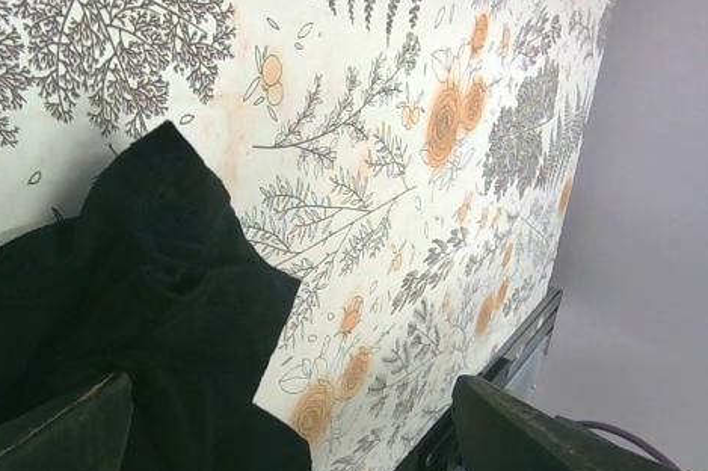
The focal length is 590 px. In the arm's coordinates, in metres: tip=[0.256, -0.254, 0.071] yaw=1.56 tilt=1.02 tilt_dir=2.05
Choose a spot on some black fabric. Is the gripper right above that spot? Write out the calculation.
Black fabric: pixel (147, 287)
Where the gripper would land: (196, 351)
Error right in the picture: about -0.015 m
Error up in the picture: about 0.026 m
Picture right, in the arm's axes = (cos(yaw), sin(yaw)) = (cos(1.56), sin(1.56)) = (0.011, 1.000)
Picture up, in the arm's axes = (-sin(yaw), cos(yaw)) = (-1.000, 0.011)
Move = error right * picture right + error up * picture up = -0.015 * (0.011, 1.000) + 0.026 * (-1.000, 0.011) = (-0.026, -0.015) m
New position = tip + move = (0.256, -0.254) + (-0.026, -0.015) = (0.230, -0.269) m
Distance to move = sqrt((-0.026)^2 + (-0.015)^2) = 0.030 m
Lined up (within 0.02 m)? 0.030 >= 0.02, so no
